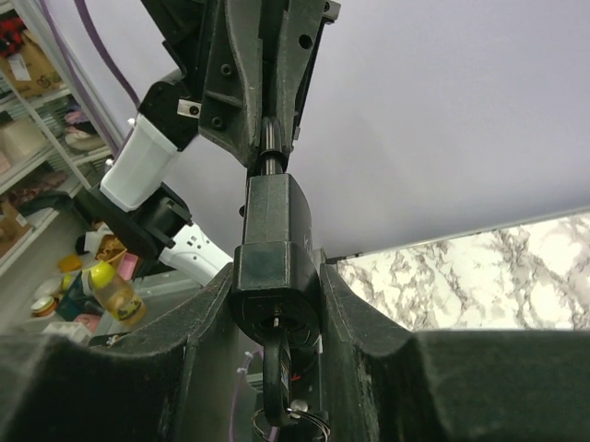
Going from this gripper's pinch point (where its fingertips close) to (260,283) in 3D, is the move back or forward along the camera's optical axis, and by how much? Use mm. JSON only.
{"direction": "back", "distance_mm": 43}

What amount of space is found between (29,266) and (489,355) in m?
2.775

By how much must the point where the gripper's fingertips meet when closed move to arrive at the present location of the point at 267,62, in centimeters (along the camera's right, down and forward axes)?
(-1.0, -10.8, 4.9)

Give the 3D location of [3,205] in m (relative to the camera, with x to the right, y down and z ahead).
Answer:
(-1.585, -0.093, 1.925)

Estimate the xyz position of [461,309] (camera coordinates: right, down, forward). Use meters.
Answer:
(0.289, 0.153, 0.633)

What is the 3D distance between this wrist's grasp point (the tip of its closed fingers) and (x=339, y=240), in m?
0.711

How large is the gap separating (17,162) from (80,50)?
1.961 metres

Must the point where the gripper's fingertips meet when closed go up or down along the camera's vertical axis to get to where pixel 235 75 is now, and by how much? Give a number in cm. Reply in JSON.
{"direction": "up", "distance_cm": 10.6}

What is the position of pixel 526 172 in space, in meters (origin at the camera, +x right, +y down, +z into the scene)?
(0.465, -0.102, 0.726)

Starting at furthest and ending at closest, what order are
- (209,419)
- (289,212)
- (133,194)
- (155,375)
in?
(133,194), (289,212), (209,419), (155,375)

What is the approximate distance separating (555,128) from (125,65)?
791mm

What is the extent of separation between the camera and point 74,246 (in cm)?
254.1

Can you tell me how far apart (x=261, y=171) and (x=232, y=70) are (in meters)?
0.085

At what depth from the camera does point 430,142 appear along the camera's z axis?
2.281 ft

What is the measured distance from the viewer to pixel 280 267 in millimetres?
109

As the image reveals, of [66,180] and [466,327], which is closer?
[466,327]

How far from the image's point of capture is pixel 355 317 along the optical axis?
0.288 feet

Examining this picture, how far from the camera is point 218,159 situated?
0.729 metres

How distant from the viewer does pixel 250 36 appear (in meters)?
0.185

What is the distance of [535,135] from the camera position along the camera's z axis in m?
0.680

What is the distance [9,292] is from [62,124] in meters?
1.042

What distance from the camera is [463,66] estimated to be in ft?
2.008

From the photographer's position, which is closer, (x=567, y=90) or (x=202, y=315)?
(x=202, y=315)

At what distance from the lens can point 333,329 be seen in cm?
9.1

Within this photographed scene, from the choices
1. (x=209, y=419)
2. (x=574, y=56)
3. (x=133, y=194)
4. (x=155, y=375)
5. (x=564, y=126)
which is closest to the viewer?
(x=155, y=375)

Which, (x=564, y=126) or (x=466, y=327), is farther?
(x=564, y=126)

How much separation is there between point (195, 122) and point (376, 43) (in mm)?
396
